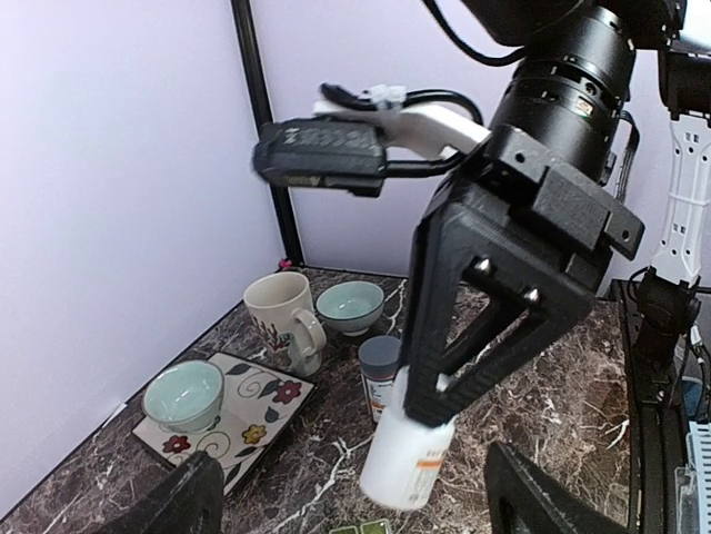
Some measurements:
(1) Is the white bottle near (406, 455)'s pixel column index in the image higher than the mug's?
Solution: Yes.
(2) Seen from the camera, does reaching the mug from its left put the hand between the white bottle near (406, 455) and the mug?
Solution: No.
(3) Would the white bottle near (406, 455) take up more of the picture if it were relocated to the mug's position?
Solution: No.
